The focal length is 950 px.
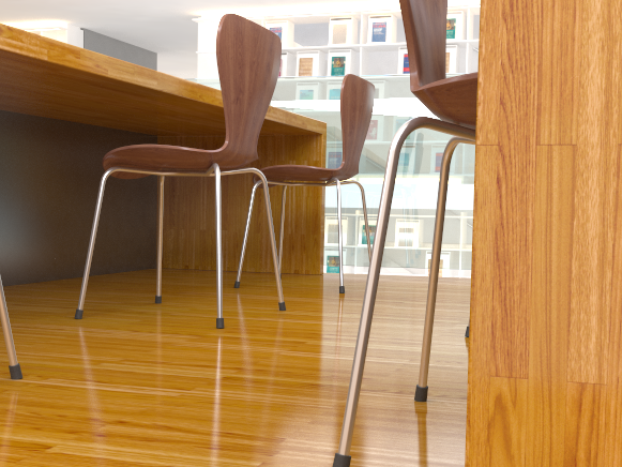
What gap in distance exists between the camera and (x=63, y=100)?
8.74 feet

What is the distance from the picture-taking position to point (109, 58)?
2.18m

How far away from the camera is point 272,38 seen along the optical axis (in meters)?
2.33

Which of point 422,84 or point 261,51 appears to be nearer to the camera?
point 422,84

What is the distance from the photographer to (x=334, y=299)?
110 inches

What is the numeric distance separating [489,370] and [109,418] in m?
0.68

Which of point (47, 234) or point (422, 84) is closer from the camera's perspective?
point (422, 84)

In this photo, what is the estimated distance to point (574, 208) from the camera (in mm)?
606

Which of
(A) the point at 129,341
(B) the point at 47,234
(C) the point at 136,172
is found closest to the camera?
(A) the point at 129,341

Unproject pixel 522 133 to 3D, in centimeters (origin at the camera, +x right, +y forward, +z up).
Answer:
(14, 62, 6)

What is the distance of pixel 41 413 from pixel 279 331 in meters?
0.90

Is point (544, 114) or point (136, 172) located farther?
point (136, 172)

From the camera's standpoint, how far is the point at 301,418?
47.4 inches

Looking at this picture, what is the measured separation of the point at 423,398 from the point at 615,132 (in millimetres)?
786

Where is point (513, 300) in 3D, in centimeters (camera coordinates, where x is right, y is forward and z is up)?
(13, 62, -4)

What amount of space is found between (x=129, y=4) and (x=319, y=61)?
207 cm

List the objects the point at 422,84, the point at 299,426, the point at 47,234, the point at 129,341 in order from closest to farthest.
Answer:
1. the point at 422,84
2. the point at 299,426
3. the point at 129,341
4. the point at 47,234

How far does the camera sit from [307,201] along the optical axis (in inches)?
149

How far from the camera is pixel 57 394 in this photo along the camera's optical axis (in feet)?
4.32

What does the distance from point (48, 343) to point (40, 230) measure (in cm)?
146

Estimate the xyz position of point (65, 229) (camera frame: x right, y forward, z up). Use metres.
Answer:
(-0.87, 3.33, 0.01)

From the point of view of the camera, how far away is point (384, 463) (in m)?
1.00

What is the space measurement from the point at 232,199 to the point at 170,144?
1.20 ft
